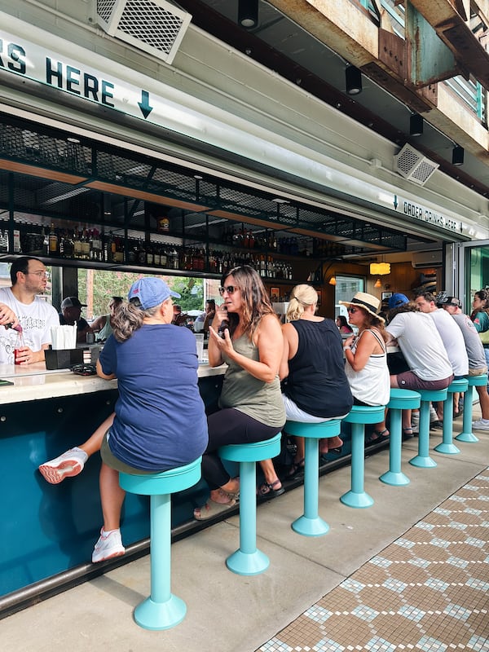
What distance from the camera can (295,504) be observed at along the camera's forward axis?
307 cm

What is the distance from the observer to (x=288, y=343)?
2668mm

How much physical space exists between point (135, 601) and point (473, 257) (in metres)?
7.01

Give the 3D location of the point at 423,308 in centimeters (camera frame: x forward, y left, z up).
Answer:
(443, -173, 17)

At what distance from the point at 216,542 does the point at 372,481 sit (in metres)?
1.48

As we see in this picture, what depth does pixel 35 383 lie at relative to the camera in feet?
6.46

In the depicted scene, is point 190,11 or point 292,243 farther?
point 292,243

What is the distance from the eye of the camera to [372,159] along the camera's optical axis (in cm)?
514

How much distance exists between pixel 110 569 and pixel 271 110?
138 inches

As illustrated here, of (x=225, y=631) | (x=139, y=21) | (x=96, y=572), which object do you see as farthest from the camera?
(x=139, y=21)

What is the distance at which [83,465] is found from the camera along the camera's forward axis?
2.09m

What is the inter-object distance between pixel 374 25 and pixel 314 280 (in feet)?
16.6

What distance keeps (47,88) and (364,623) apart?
291cm

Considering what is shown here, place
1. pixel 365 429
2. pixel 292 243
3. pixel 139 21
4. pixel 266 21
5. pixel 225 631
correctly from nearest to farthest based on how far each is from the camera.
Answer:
pixel 225 631
pixel 139 21
pixel 266 21
pixel 365 429
pixel 292 243

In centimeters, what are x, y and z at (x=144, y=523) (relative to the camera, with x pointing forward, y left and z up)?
(250, 55, -108)

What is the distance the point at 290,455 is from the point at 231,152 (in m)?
2.27

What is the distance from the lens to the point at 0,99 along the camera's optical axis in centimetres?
230

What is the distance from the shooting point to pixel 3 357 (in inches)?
120

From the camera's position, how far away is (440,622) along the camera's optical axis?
6.23ft

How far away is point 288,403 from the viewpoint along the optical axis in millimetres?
2666

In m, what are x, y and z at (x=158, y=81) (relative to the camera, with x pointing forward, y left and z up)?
(2.91, 0.55, 1.56)

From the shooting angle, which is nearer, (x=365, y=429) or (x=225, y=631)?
(x=225, y=631)

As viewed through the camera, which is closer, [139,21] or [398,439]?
[139,21]
